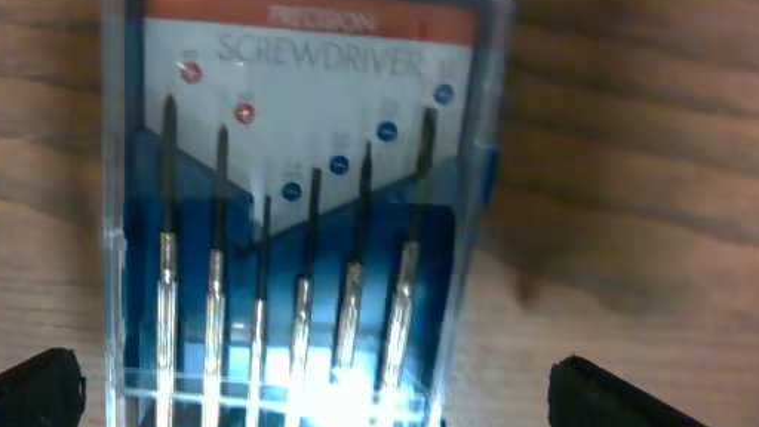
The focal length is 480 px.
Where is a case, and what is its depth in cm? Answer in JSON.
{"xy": [303, 68], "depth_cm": 9.5}
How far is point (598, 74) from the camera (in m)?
0.10
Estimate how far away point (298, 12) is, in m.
0.09
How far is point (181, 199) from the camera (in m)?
0.10
